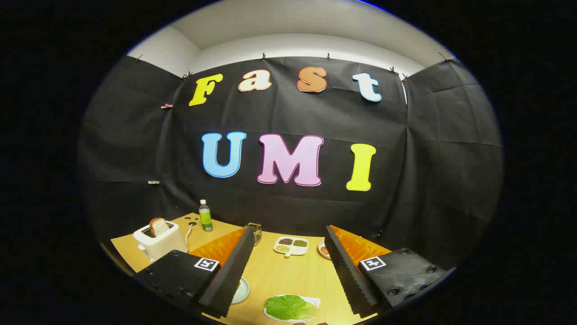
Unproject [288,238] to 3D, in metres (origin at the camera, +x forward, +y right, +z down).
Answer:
(0.697, -0.022, 0.420)

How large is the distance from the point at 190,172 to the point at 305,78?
109.0cm

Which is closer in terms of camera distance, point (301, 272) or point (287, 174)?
point (301, 272)

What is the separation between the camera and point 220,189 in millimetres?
868

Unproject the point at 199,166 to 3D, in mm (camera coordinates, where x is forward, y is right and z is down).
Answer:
(874, -636, -18)

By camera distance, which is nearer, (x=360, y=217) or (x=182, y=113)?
(x=360, y=217)

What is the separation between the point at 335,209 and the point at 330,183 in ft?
0.607

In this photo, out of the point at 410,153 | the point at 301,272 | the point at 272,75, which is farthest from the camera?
the point at 272,75

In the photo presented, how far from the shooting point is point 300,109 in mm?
809

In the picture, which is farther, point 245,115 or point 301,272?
point 245,115

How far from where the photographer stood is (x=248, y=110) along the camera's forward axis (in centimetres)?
83.3

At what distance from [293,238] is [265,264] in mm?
257

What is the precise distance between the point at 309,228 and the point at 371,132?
0.767 meters

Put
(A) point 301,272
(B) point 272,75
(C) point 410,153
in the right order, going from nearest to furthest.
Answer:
(A) point 301,272 → (C) point 410,153 → (B) point 272,75

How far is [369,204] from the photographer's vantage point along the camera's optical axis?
803 mm

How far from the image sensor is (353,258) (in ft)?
0.259

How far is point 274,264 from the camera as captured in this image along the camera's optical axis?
47.9 centimetres

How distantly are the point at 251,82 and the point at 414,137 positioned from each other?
1192mm

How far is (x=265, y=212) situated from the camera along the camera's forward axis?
0.848 metres

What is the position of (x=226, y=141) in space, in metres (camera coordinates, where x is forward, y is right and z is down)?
(0.849, -0.413, -0.191)

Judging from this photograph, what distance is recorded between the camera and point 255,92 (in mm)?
827

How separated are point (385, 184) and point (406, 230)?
1.309 ft

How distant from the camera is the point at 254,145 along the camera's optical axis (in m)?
0.835
